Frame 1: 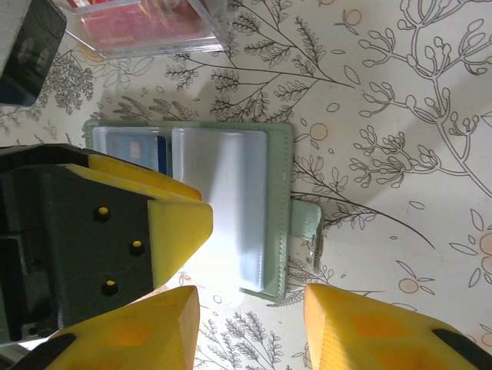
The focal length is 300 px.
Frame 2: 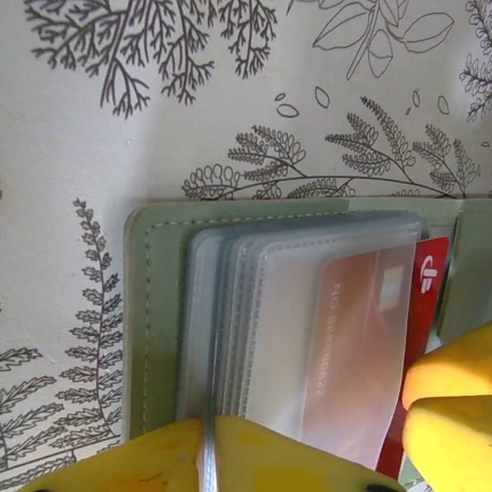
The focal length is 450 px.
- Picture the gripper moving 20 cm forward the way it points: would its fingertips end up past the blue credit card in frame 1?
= Yes
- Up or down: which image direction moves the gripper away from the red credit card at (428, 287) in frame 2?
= down
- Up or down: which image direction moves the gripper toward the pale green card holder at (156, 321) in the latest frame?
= up
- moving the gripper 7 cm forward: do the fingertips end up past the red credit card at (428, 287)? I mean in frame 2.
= Yes
